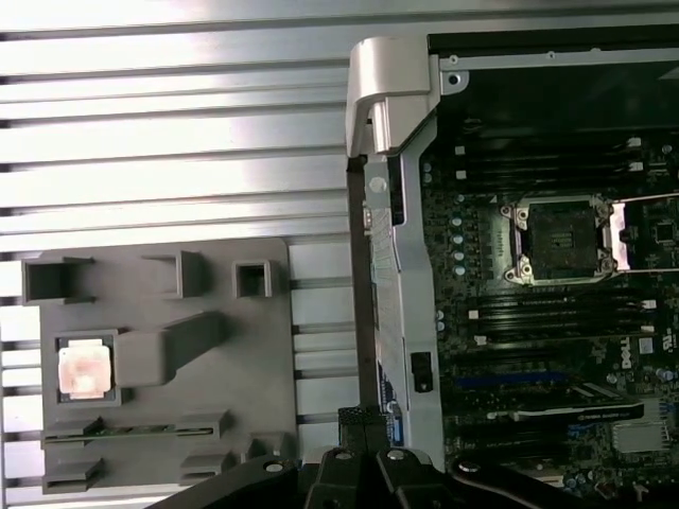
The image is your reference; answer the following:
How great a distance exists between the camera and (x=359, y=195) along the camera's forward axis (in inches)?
14.06

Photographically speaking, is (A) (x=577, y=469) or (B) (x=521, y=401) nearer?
(B) (x=521, y=401)

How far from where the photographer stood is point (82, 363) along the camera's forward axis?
34.8 cm

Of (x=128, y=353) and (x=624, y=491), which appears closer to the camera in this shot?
(x=128, y=353)

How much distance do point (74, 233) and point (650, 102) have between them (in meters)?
0.473

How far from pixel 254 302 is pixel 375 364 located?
0.383ft

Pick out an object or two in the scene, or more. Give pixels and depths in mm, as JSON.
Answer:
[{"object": "dark motherboard socket", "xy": [562, 239], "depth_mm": 357}]

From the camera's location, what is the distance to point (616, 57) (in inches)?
8.32

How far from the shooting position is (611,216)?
351 mm

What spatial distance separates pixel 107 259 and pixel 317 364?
20.7 centimetres

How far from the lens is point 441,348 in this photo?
0.355m

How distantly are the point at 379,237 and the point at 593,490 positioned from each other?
0.293 metres

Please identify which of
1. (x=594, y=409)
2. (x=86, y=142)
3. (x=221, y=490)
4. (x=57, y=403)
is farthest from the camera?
(x=86, y=142)

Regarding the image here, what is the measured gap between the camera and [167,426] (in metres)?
0.355

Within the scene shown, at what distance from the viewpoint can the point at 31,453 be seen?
36.7 centimetres

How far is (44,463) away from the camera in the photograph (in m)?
0.366

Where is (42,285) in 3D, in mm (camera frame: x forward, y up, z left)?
(341, -22, 241)

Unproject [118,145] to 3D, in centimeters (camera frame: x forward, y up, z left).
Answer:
(37.6, 10.2, 19.7)
